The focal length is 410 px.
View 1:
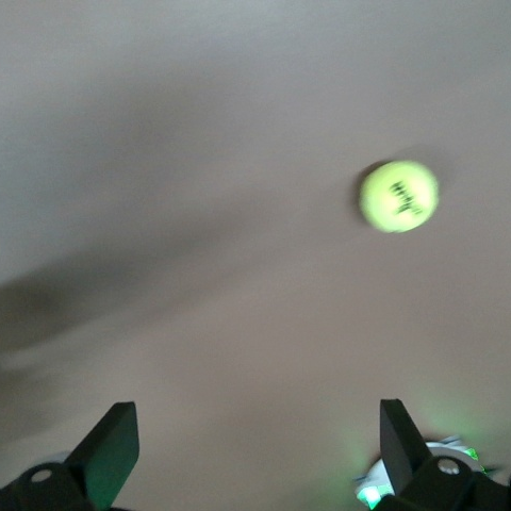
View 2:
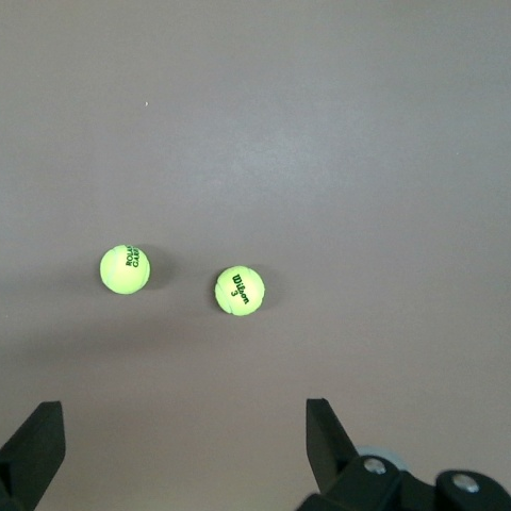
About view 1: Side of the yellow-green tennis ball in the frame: right.
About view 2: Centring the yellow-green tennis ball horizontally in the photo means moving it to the right.
